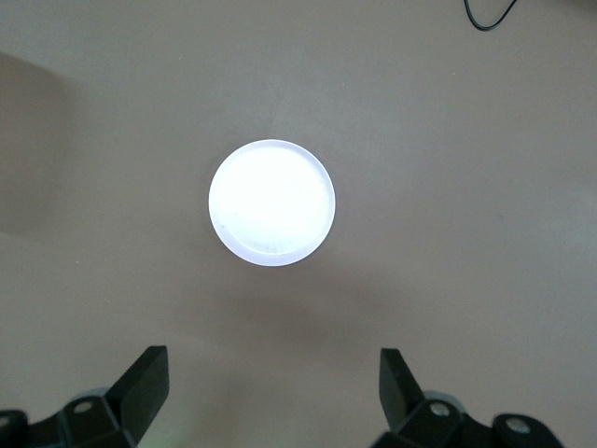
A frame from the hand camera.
shift to point the jaws at the white plate near <272, 200>: 27 mm to the left, 53 mm up.
viewer distance to the white plate near <272, 200>: 543 mm.
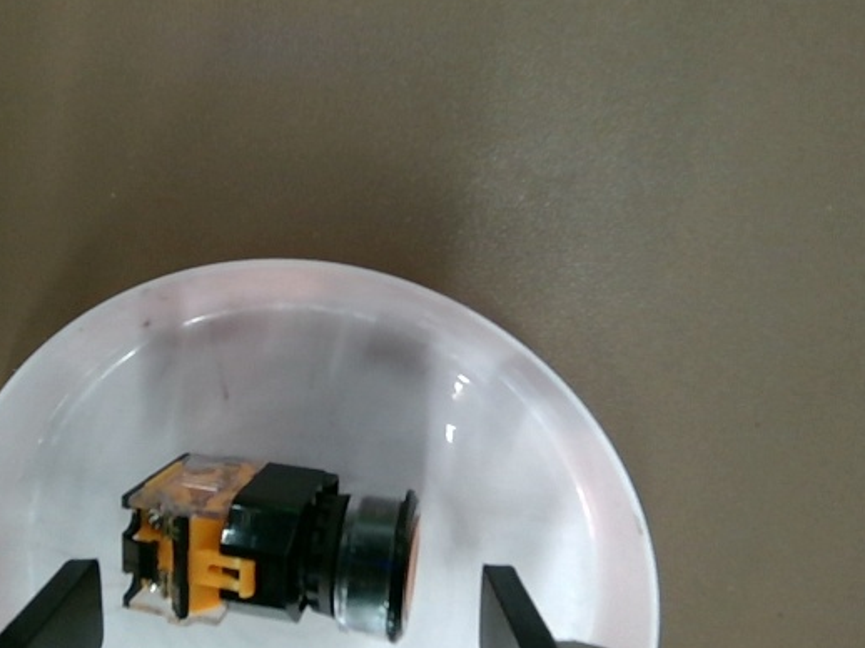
shift to point the jaws at the white plate near <348, 371>: 13 mm to the right, 52 mm up.
viewer distance to the white plate near <348, 371>: 171 mm.
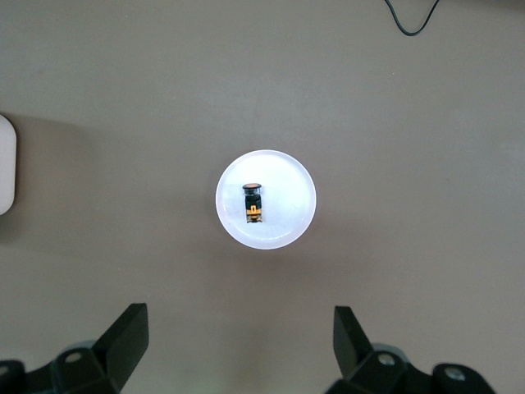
shift to point the jaws at the white plate near <289, 200>: 62 mm to the right, 4 mm up.
viewer distance to the white plate near <289, 200>: 602 mm.
